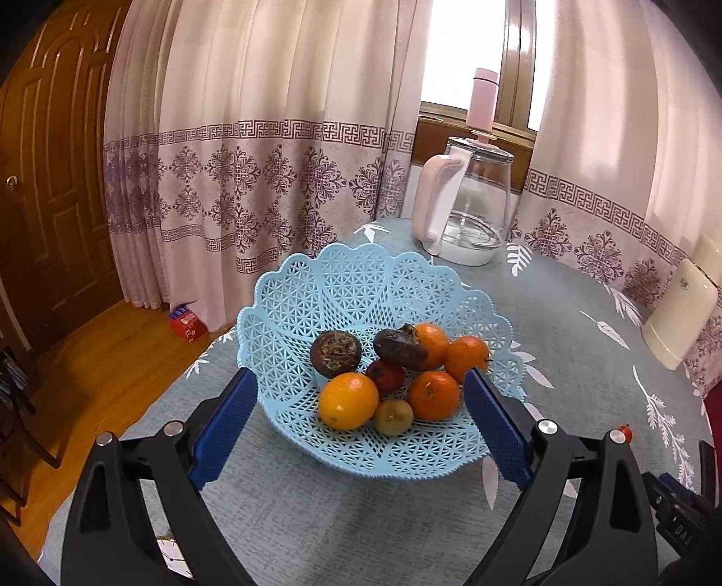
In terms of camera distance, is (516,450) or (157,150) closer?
(516,450)

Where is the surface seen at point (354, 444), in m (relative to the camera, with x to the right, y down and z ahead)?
(-0.003, 0.096, 0.160)

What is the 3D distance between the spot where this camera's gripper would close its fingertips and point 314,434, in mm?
61

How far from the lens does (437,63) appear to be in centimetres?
56.0

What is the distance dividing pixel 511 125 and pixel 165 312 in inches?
66.09

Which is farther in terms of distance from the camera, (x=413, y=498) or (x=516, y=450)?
(x=413, y=498)

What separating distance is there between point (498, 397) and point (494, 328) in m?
0.159

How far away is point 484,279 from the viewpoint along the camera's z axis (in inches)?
15.07

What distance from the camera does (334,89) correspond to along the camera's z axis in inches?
19.93

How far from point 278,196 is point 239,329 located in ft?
2.126

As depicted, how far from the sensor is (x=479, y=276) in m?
0.387

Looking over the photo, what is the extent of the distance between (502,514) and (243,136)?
83.0cm

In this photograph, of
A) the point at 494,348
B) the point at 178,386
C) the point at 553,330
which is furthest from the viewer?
the point at 553,330

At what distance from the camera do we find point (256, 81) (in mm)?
512

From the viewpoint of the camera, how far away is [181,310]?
3.795 feet

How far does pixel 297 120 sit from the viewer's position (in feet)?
1.837

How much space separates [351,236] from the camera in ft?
1.453

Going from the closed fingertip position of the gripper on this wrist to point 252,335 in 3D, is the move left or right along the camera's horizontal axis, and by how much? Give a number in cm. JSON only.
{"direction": "left", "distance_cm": 7.3}

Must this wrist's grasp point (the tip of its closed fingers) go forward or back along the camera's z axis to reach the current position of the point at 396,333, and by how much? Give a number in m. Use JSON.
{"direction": "forward", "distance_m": 0.067}

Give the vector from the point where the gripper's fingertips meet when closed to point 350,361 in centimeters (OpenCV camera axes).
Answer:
(-0.6, 1.5, 7.6)

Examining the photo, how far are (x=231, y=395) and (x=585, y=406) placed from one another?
318 millimetres

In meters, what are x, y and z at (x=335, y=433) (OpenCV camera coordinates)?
(-0.015, 0.091, 0.166)

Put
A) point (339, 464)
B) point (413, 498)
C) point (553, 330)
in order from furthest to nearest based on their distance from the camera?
1. point (553, 330)
2. point (413, 498)
3. point (339, 464)

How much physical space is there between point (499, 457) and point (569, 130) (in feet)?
2.033

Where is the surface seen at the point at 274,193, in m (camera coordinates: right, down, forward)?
(-0.238, -0.288, 0.725)

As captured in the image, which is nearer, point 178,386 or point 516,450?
point 516,450

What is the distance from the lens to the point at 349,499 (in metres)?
0.138
